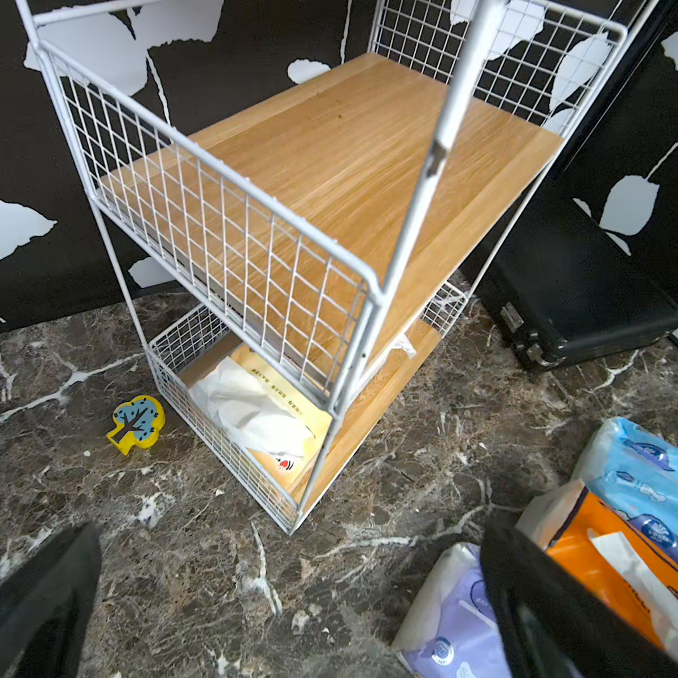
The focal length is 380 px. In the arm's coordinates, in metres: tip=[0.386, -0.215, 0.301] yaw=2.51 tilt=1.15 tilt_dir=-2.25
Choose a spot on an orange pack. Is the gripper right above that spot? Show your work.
Orange pack: pixel (564, 516)
Going straight down, the gripper lands at: (260, 622)
Offset right in the image: about 0.251 m
Offset up in the image: about 0.066 m
Image right, in the arm's axes = (cos(yaw), sin(yaw)) = (cos(2.51), sin(2.51)) = (-0.807, 0.590)
Image up, in the arm's axes = (-sin(yaw), cos(yaw)) = (-0.590, -0.807)
Move = offset right * image right + offset up * image up = 0.251 * (-0.807, 0.590) + 0.066 * (-0.590, -0.807) = (-0.241, 0.095) m
Goal = tip + move = (0.386, -0.215) + (-0.241, 0.095) = (0.145, -0.120) m
Length of the move = sqrt((-0.241)^2 + 0.095^2) = 0.259 m
Lined up (within 0.02 m)? 0.259 >= 0.02, so no
